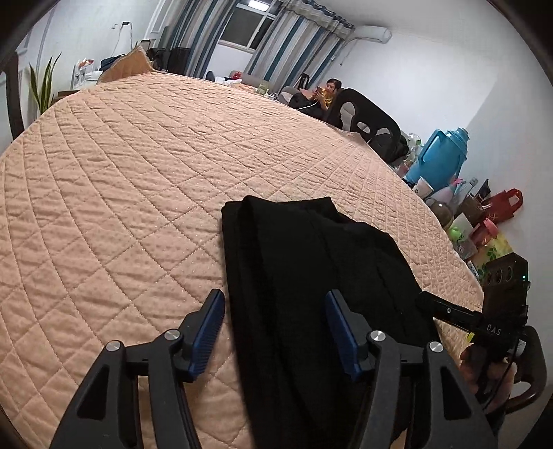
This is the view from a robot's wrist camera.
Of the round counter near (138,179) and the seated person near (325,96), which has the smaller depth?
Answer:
The round counter
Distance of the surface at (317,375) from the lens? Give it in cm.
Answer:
Approx. 10.0 centimeters
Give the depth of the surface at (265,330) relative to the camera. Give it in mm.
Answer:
Approx. 115 millimeters
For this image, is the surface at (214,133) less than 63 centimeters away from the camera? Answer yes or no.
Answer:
Yes
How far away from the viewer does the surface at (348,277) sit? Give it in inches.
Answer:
Approx. 6.0 inches
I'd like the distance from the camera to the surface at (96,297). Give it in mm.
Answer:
Approx. 86 millimeters
